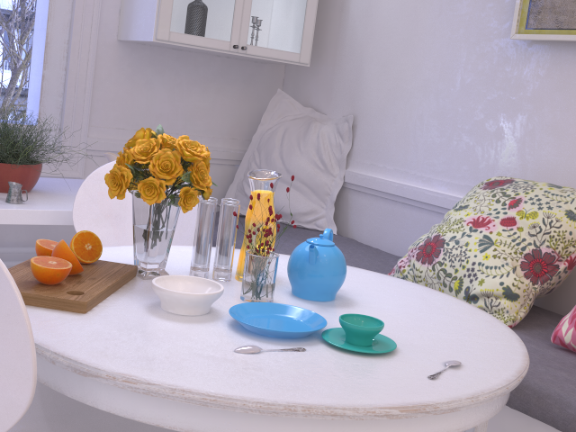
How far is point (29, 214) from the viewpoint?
8.41 ft

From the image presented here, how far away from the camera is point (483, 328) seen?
1.79 metres

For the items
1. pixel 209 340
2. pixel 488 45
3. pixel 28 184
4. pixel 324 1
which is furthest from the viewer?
pixel 324 1

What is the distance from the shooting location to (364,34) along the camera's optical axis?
12.1ft

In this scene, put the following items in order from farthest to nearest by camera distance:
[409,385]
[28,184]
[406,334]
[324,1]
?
[324,1], [28,184], [406,334], [409,385]

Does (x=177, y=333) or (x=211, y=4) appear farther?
(x=211, y=4)

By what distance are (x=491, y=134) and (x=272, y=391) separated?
205 centimetres

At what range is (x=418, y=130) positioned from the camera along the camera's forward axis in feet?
11.1

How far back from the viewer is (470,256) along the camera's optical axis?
98.4 inches

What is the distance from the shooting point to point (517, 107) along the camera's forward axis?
295 cm

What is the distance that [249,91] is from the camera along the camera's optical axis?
4.11m

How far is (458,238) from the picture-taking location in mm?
2572

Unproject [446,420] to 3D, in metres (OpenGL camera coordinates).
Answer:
(0.27, -0.34, -1.35)

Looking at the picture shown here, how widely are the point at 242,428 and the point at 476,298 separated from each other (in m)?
1.37

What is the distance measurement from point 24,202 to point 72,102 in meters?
1.05

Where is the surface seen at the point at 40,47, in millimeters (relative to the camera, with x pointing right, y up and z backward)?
(-1105, 756, -3562)

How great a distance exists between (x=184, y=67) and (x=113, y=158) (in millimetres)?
929

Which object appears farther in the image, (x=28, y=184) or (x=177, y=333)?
(x=28, y=184)

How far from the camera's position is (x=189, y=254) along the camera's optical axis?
85.1 inches

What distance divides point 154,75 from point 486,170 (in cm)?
166

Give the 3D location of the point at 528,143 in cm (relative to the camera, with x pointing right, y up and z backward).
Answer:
(88, 27, -290)

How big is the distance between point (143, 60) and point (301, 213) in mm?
1038

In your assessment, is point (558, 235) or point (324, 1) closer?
point (558, 235)
